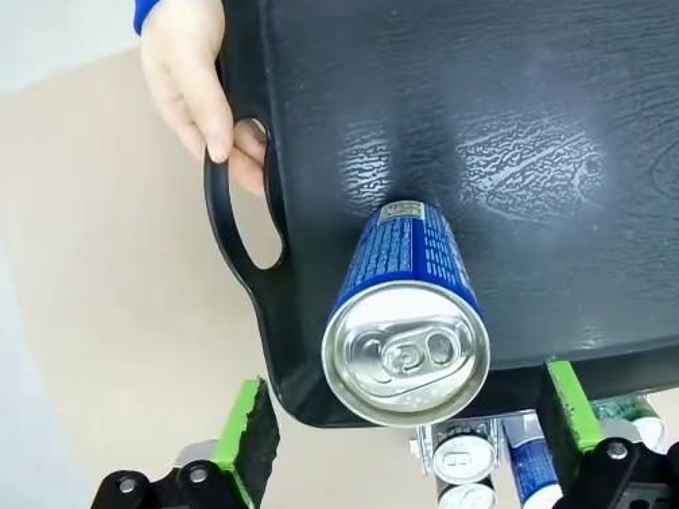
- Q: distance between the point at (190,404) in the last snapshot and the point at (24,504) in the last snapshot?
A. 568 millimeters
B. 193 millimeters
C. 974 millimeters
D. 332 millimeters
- C. 974 millimeters
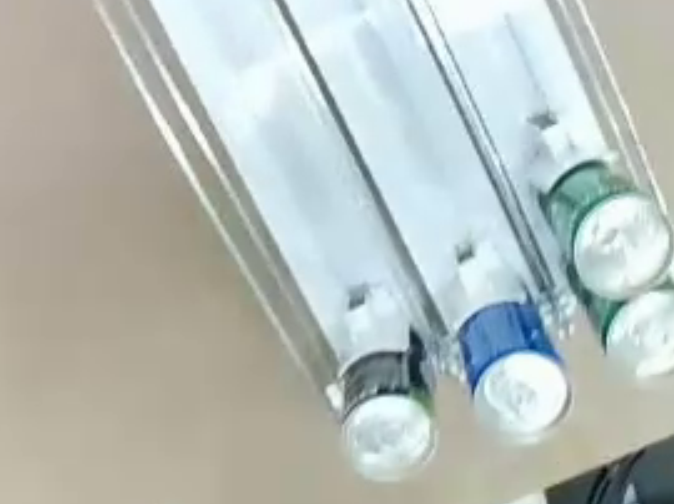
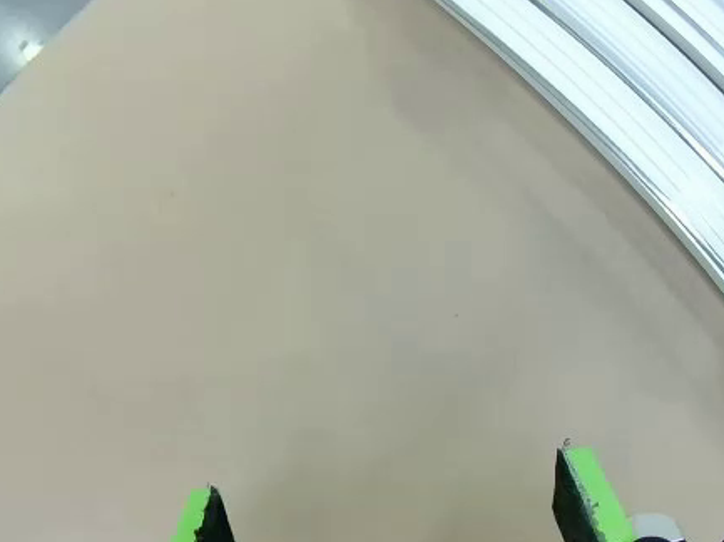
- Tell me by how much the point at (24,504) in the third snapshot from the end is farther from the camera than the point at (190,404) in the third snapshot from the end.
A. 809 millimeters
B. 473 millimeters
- B. 473 millimeters
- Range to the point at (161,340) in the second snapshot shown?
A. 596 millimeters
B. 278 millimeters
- A. 596 millimeters
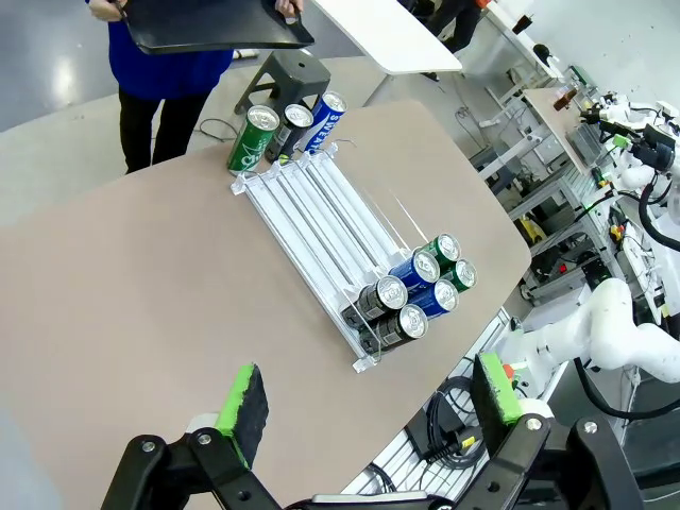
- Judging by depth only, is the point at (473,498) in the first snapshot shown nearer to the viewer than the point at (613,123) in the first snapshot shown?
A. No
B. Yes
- A. No
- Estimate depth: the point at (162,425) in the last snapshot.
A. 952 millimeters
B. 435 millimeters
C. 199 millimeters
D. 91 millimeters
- B. 435 millimeters
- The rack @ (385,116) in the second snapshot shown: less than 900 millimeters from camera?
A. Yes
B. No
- A. Yes
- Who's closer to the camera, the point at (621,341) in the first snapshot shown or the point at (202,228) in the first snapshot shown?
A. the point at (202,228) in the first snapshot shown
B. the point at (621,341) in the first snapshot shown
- B. the point at (621,341) in the first snapshot shown
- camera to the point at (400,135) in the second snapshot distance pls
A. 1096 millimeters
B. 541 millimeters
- B. 541 millimeters
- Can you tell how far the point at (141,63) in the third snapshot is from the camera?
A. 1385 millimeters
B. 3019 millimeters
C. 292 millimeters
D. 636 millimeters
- C. 292 millimeters
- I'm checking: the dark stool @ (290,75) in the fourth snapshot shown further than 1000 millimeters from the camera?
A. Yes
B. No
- A. Yes
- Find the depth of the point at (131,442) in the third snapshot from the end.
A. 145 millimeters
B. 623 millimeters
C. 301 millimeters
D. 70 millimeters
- B. 623 millimeters
